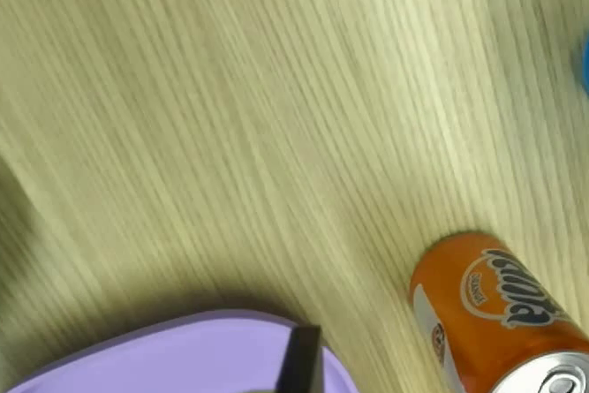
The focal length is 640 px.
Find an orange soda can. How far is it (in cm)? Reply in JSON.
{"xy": [529, 376], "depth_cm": 23.0}
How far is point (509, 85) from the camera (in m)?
0.285
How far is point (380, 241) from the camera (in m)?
0.307
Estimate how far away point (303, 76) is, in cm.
26.5
